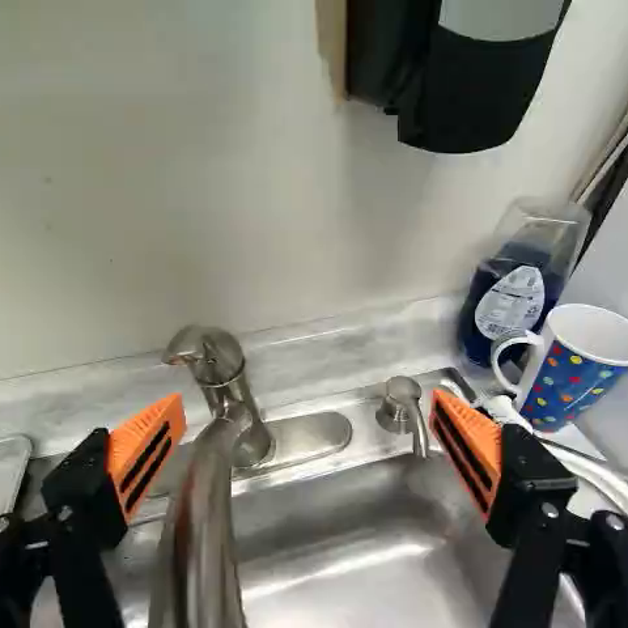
width of the mug ... 3.7 inches
more remote of the faucet near 196,594 and the bottle ... the bottle
the bottle overall length ... 8.1 inches
range to the mug ... 12.1 inches
